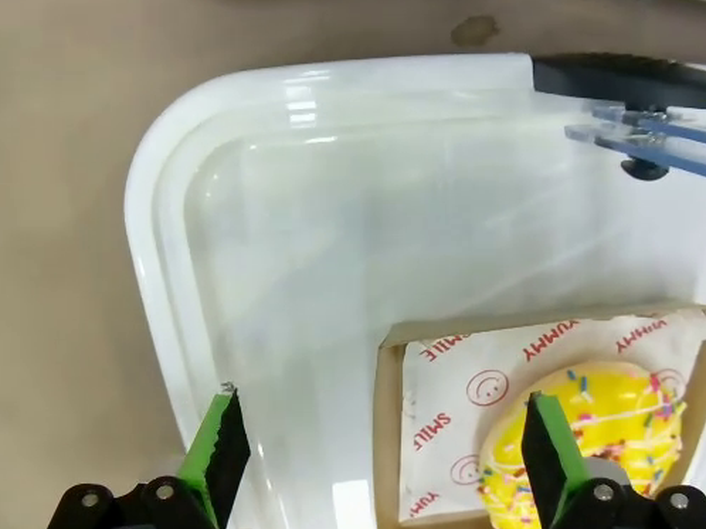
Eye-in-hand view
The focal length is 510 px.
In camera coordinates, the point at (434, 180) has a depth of 0.172 metres.
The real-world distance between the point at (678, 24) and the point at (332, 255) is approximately 0.163 metres.
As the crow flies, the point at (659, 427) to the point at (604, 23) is 0.157 metres.
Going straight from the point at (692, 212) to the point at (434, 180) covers 0.113 metres.
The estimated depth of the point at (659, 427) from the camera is 0.173 metres.
